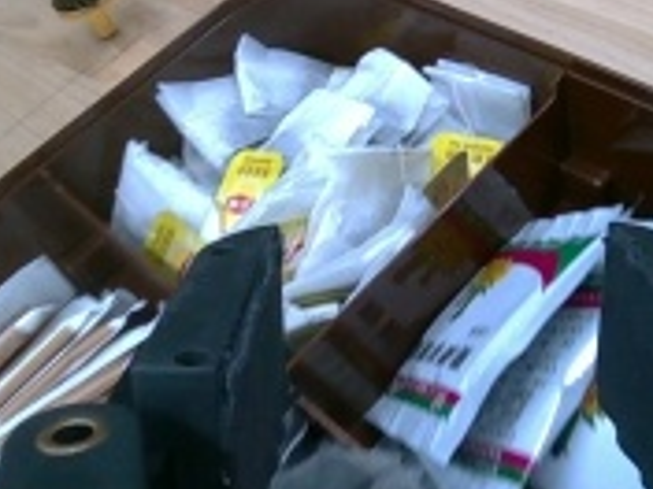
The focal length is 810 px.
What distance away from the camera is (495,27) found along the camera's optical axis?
0.255 meters

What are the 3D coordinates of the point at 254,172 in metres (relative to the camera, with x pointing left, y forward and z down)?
(0.023, 0.267, -0.024)

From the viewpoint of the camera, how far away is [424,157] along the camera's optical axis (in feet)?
0.825

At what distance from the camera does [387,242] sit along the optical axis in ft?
0.748

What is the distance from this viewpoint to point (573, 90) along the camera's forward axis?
0.240m

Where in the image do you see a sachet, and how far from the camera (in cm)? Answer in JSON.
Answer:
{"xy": [484, 331], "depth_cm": 21.7}

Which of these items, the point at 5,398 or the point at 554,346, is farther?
the point at 5,398

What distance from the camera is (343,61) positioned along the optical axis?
313mm

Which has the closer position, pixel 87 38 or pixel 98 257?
pixel 98 257

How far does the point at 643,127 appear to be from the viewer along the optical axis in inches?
9.03

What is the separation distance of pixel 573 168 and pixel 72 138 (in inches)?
6.71

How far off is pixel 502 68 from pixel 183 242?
118 mm

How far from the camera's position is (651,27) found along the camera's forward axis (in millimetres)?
320

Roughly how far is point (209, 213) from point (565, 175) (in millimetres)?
117

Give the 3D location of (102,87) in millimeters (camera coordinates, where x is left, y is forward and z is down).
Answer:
(108, 398, -77)

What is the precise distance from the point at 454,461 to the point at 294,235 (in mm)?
82

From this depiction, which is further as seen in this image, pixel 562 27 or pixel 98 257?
pixel 562 27

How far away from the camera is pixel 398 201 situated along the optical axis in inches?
9.40
